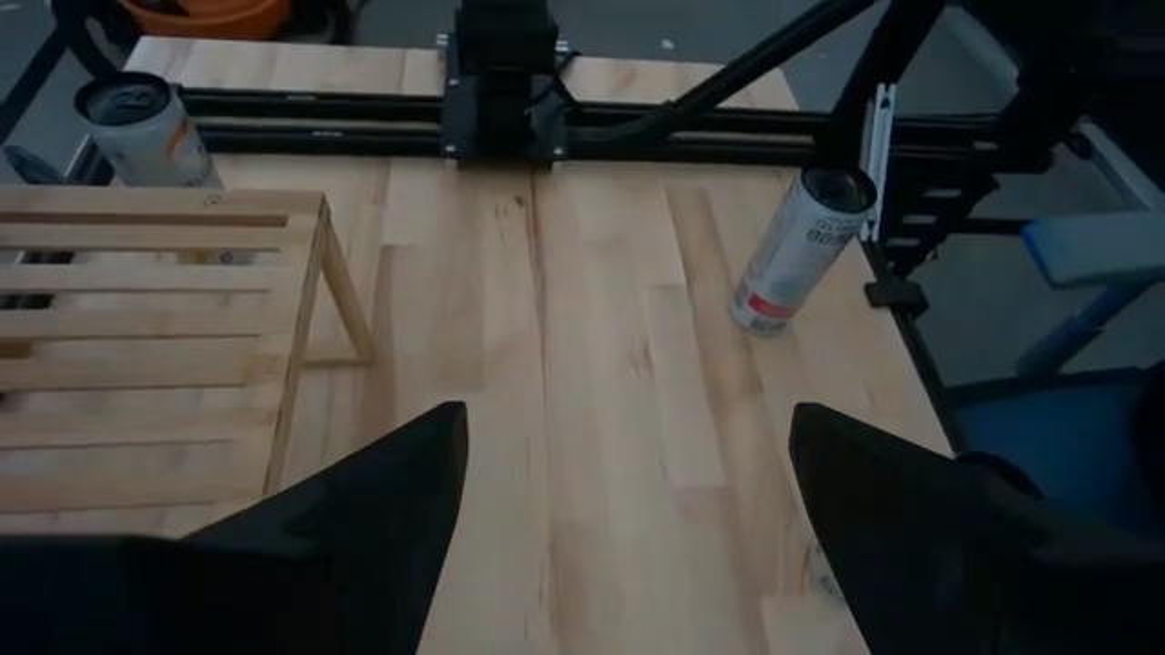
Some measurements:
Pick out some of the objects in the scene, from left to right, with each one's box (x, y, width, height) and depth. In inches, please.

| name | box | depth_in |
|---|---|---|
| wooden dish rack | [0, 187, 377, 326] | 10.5 |
| white aluminum can | [75, 71, 176, 193] | 14.6 |
| white aluminum can | [730, 169, 147, 166] | 15.6 |

